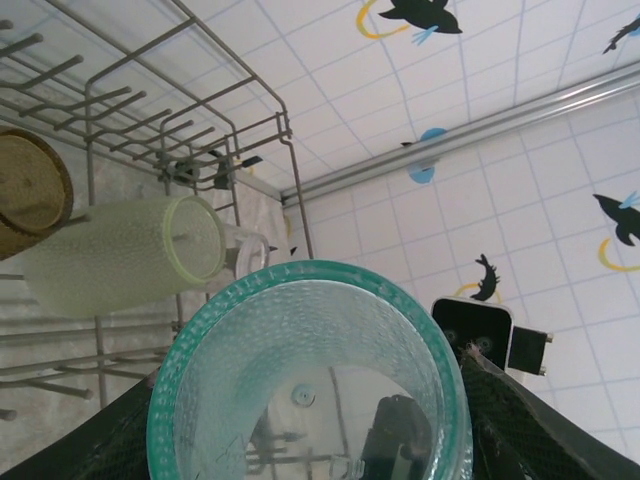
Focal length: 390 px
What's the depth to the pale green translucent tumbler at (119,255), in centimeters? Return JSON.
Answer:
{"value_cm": 23.4}
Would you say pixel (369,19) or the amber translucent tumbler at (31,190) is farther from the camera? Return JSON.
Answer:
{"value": "pixel (369,19)"}
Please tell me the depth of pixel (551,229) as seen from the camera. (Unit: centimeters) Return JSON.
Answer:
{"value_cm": 64.0}
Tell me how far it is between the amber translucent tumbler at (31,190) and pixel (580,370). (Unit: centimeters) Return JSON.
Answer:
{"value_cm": 71.4}
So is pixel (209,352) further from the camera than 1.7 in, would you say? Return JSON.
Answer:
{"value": true}
